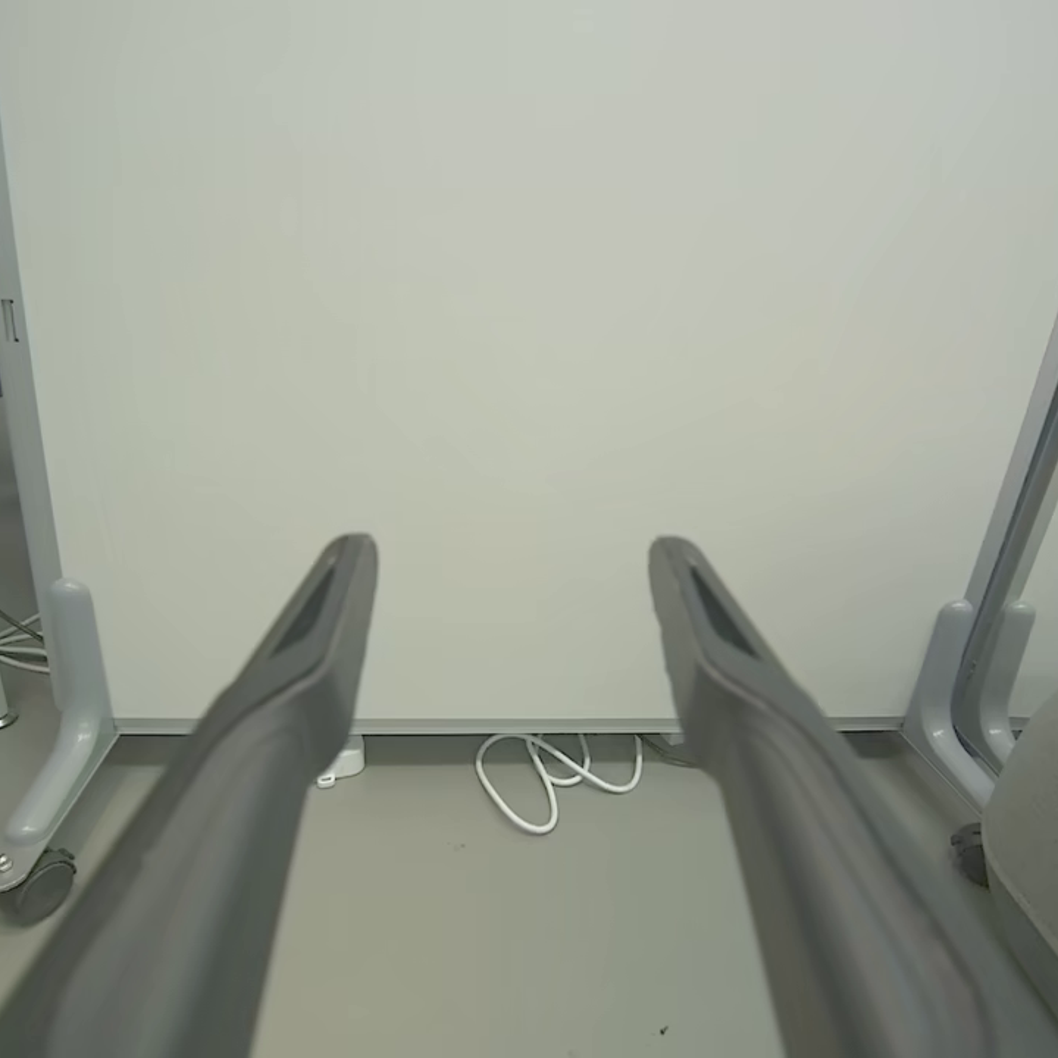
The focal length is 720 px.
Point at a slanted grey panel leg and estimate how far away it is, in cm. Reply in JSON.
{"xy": [88, 732], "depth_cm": 74.0}
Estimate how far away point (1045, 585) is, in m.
0.833
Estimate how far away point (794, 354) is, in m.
0.696
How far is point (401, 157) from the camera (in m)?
0.599
